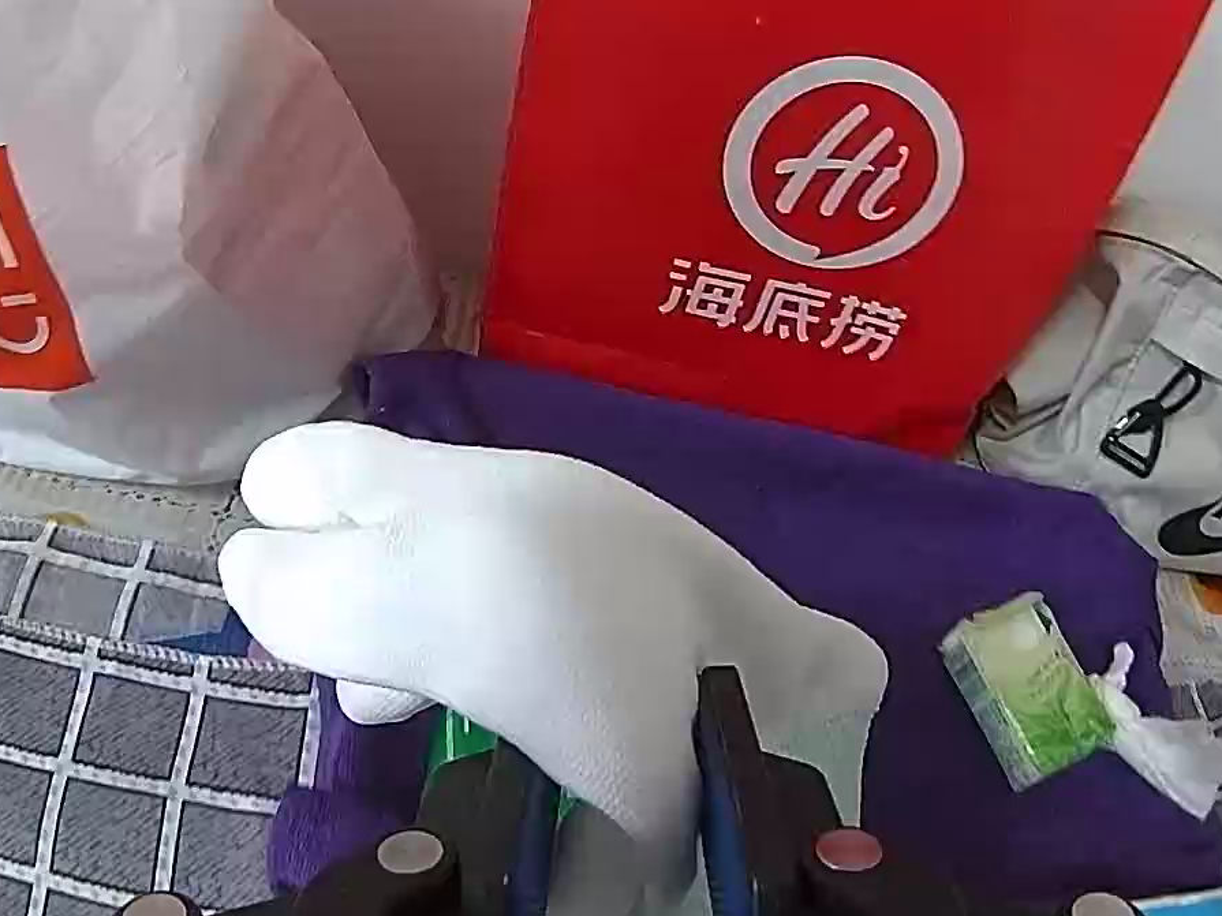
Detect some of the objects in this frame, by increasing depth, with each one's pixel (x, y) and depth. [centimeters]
purple cloth: [359, 785], 20.8 cm
green tissue pack: [1036, 709], 29.7 cm

